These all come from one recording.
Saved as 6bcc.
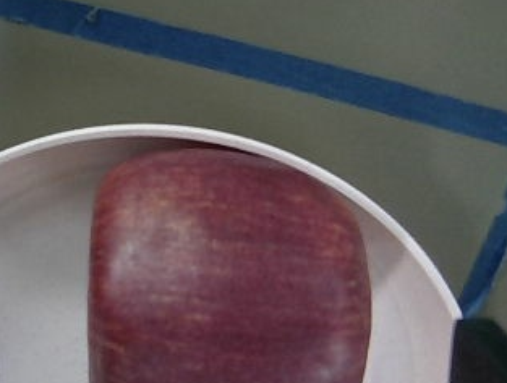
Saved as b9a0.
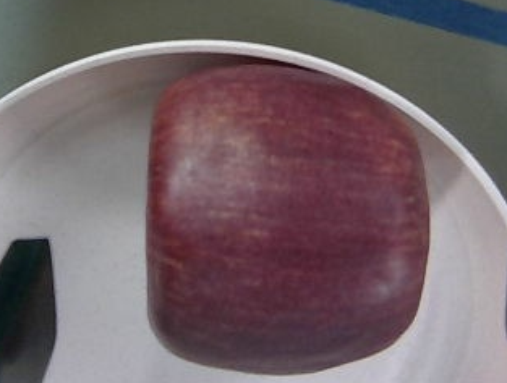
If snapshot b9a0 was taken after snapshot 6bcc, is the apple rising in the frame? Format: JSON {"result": "yes"}
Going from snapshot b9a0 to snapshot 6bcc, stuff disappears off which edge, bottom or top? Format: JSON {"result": "bottom"}
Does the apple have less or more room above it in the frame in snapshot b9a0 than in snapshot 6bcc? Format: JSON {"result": "less"}
